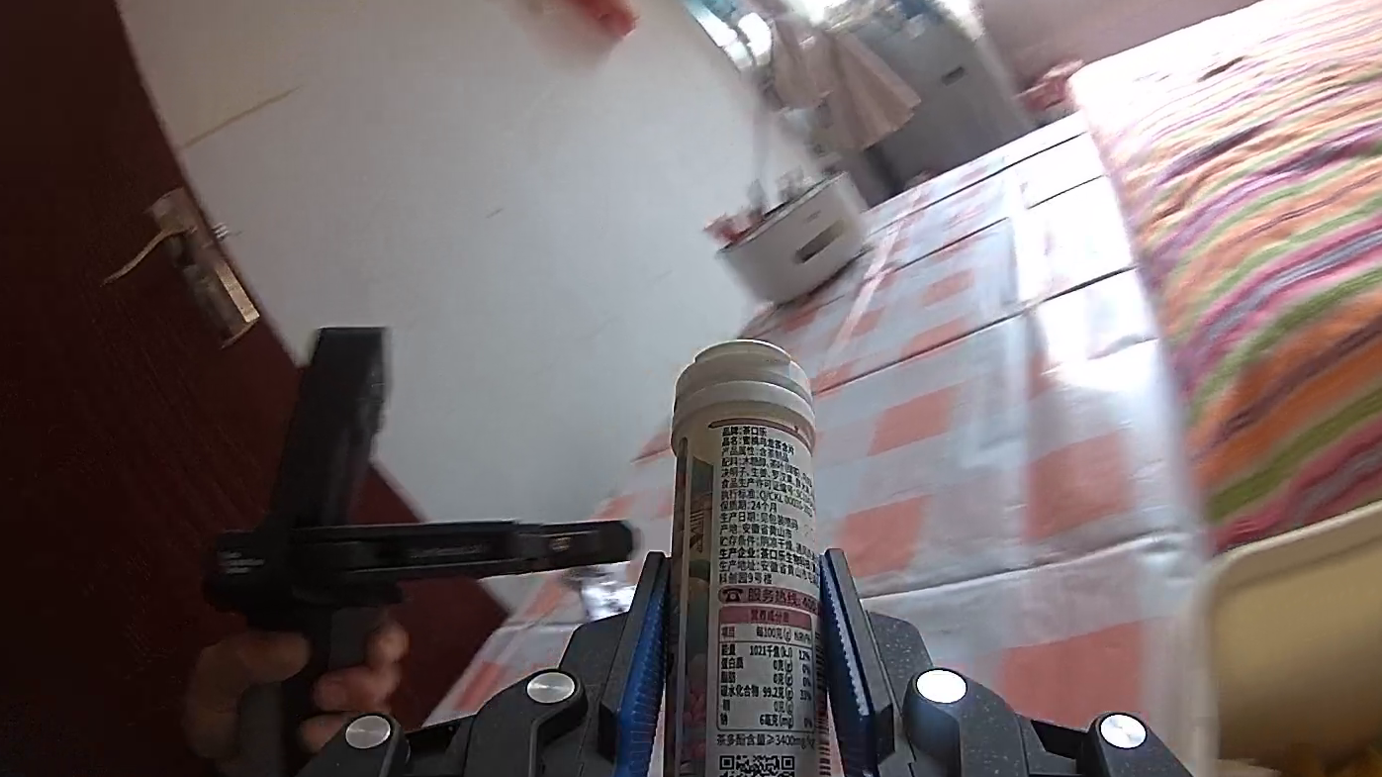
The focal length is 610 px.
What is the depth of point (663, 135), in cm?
125.3
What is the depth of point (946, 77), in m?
1.787
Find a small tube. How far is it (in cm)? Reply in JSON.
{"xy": [745, 672], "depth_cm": 9.4}
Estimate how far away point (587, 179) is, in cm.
106.3
